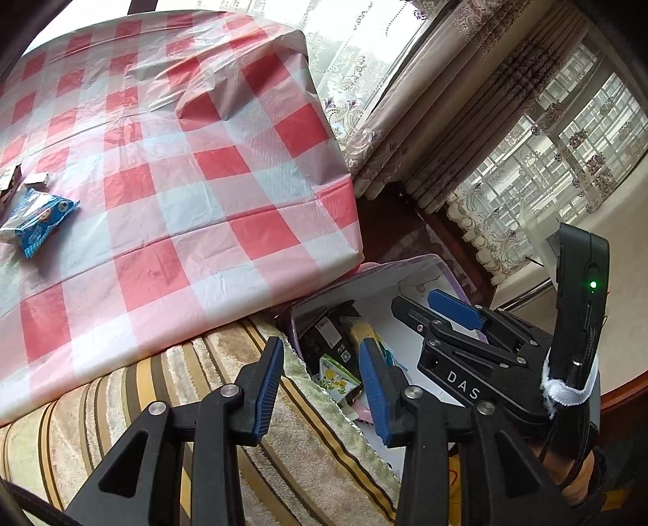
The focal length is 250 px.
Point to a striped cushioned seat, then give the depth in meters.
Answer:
(122,405), 0.091 meters

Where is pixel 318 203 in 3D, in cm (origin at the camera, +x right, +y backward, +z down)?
(-0.1, -28.3, -8.9)

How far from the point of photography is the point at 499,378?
0.095 m

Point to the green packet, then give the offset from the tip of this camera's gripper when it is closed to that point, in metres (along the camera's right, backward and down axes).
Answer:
(336,376), offset (0.022, -0.164, 0.086)

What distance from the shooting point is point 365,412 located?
314 mm

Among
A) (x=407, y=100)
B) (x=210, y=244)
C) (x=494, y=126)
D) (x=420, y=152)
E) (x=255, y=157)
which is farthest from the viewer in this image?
(x=420, y=152)

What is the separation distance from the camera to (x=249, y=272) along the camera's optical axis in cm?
20.4

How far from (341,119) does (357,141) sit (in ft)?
0.437

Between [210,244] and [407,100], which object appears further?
[407,100]

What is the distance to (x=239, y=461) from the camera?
94 mm

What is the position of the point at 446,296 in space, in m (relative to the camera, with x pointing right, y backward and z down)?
(0.110, -0.199, 0.014)

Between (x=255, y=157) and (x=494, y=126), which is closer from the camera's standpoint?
(x=255, y=157)

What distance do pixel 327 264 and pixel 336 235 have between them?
4.3 centimetres

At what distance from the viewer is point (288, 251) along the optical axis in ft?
0.768

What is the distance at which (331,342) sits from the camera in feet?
1.081

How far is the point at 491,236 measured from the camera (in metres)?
1.380

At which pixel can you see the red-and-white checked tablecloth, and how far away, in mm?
(170, 162), 224 mm

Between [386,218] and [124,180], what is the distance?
5.019 feet

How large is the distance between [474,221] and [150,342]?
1.811 m

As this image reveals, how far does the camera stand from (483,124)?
0.987 metres
